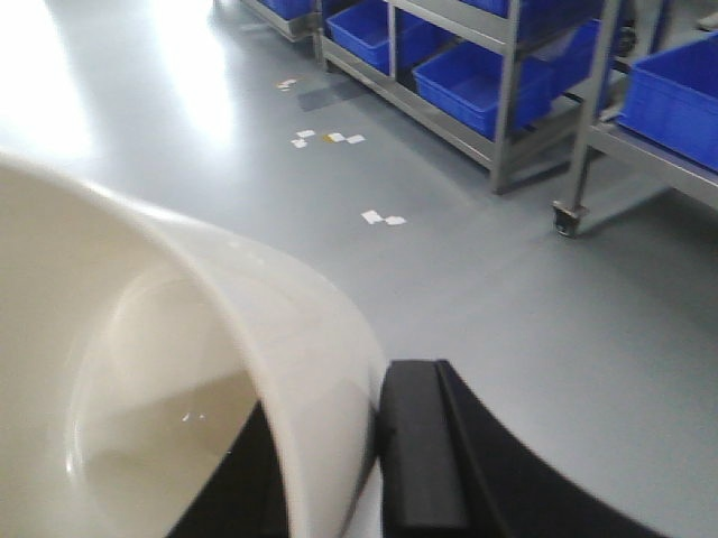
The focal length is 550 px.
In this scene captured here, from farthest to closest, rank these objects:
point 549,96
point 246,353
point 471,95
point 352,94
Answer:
1. point 352,94
2. point 471,95
3. point 549,96
4. point 246,353

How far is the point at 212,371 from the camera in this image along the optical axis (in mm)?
172

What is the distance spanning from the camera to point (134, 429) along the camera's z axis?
16.7 cm

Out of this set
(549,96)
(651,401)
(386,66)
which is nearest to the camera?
(651,401)

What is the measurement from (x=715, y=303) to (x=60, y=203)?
163.3 cm

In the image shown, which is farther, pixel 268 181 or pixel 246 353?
pixel 268 181

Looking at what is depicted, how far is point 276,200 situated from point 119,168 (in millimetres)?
677

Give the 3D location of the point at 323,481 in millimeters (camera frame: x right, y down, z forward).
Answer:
(-5, 36, 85)

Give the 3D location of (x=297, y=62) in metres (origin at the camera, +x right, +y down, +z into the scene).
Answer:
(-0.302, -0.942, 2.794)

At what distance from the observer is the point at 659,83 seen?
1.325 meters

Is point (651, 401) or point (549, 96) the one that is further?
point (549, 96)

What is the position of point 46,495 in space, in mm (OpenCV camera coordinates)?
(-87, 69, 156)

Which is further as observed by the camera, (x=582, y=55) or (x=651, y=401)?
(x=582, y=55)

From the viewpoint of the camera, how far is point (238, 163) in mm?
2099

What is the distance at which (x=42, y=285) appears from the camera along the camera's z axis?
0.156 meters

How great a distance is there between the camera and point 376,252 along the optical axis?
1.663m

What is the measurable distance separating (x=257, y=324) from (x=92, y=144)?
2464 millimetres

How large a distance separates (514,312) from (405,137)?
968 mm

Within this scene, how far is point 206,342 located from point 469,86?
2069 millimetres

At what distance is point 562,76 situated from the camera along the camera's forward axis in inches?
73.22

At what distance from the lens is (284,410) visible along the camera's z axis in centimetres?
8.0

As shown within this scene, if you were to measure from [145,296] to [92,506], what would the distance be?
0.060 m

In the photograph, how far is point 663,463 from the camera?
111.9cm
